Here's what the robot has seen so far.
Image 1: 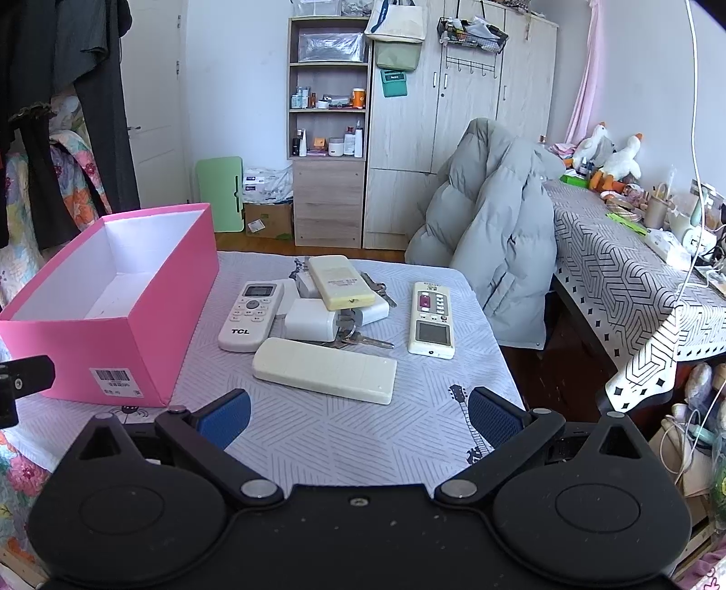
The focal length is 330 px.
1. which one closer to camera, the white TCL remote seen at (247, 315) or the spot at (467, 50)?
the white TCL remote seen at (247, 315)
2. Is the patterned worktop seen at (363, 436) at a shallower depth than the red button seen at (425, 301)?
yes
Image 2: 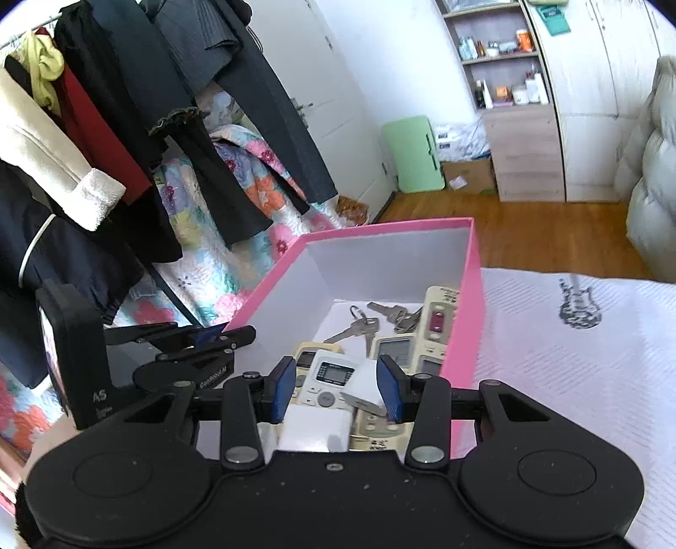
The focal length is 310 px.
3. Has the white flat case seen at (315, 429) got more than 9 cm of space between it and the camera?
yes
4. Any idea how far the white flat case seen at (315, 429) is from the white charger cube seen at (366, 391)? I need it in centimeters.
5.3 cm
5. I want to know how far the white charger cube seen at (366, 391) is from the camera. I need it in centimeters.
25.3 cm
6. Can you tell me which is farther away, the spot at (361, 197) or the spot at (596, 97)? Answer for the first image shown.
the spot at (361, 197)
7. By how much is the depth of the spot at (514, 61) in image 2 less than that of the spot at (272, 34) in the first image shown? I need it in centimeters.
38.8 cm
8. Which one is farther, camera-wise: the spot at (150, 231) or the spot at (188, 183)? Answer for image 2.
the spot at (188, 183)
